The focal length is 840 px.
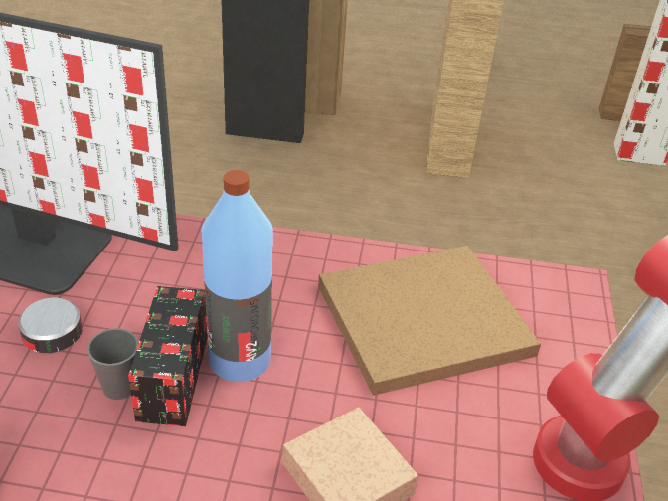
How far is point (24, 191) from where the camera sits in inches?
49.30

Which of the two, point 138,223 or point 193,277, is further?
point 193,277

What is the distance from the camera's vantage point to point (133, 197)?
118.8cm

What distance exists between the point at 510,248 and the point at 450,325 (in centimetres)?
149.0

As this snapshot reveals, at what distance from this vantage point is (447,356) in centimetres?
117.3

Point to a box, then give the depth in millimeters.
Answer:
[424,319], 1226 millimeters

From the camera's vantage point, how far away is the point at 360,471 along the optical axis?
3.293 ft

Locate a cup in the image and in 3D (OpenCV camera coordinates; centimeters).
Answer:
[113,352], at (-29.6, 13.7, 112.1)

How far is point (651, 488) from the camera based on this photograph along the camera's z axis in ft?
6.574

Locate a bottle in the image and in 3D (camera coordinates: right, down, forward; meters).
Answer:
(238, 282), at (-0.118, 0.040, 1.032)

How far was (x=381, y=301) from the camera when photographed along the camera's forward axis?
1250 millimetres

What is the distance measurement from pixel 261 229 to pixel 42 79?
1.235 feet

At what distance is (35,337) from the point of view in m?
1.145

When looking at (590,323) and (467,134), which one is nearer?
(590,323)

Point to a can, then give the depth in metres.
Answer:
[50, 325], 1.161 metres

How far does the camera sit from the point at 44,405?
1098mm

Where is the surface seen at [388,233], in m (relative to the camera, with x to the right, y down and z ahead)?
(0.171, -0.055, 2.679)

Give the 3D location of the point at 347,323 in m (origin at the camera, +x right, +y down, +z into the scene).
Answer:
(0.019, 0.105, 1.210)

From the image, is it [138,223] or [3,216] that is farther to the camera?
[3,216]

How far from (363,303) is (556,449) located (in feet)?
1.124

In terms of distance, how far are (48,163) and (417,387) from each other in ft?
2.016
